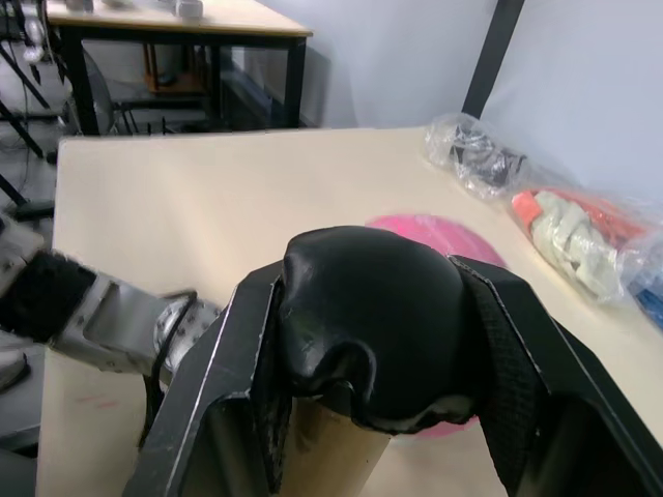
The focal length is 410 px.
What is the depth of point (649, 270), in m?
0.531
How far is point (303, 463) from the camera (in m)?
0.096
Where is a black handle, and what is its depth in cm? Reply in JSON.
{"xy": [373, 320], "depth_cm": 6.6}
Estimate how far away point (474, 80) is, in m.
1.110
